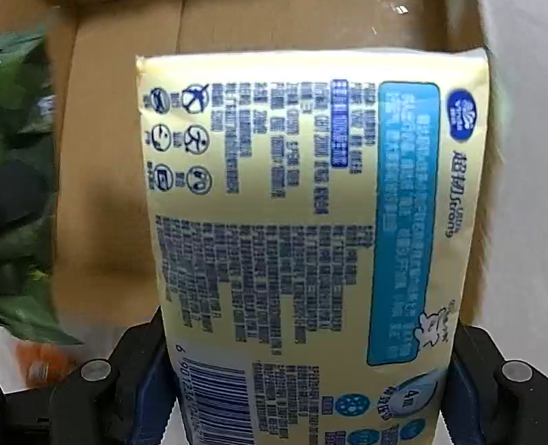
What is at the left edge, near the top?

A shiny green package.

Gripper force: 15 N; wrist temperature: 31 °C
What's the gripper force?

The gripper force is 15 N.

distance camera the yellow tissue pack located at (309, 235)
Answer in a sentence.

The depth is 0.07 metres.

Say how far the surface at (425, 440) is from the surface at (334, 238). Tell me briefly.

Straight line: 0.06 metres.

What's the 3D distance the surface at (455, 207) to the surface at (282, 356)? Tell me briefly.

0.04 metres

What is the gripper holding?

A pale yellow pack.

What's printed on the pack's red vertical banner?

The banner is blue, with white text.

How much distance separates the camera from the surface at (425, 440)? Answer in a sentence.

The camera is 0.09 metres from the surface at (425, 440).

